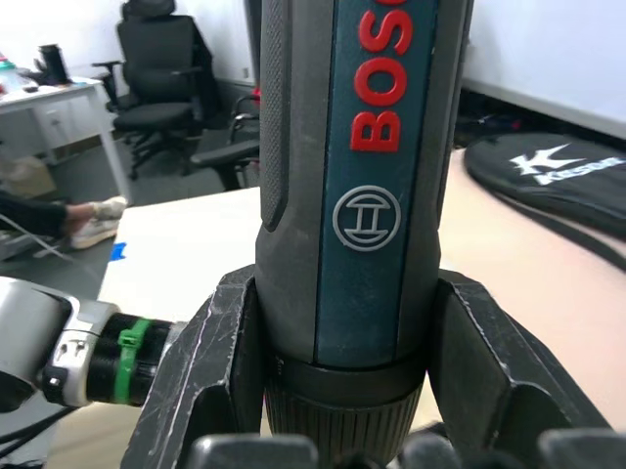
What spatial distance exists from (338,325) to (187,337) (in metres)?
0.027

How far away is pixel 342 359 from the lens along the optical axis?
7.3cm

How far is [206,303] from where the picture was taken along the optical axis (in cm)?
7.3

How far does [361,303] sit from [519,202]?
0.543 meters

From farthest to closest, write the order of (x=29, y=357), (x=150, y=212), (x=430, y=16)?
(x=150, y=212)
(x=29, y=357)
(x=430, y=16)

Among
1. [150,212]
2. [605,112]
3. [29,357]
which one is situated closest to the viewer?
[29,357]

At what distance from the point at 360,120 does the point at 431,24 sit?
0.018 m

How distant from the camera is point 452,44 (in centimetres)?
6.2

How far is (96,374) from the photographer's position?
0.220 metres

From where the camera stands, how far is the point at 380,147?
0.206 feet

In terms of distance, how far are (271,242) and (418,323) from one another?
3.3 centimetres

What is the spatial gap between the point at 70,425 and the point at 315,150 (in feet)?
1.109

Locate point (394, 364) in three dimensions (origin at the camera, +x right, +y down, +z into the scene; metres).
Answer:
(0.015, 0.027, 0.076)

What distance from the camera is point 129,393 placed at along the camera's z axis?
0.224m

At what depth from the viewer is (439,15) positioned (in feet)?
0.199

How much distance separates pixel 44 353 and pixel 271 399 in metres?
0.207

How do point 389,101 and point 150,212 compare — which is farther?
point 150,212

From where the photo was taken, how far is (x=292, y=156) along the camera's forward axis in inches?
2.53

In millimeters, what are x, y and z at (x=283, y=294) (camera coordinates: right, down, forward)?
(-6, 13, 72)

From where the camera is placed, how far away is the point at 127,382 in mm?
223

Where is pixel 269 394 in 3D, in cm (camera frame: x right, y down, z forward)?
(-1.1, 3.8, 8.7)

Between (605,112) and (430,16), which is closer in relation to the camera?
(430,16)

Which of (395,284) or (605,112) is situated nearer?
(395,284)
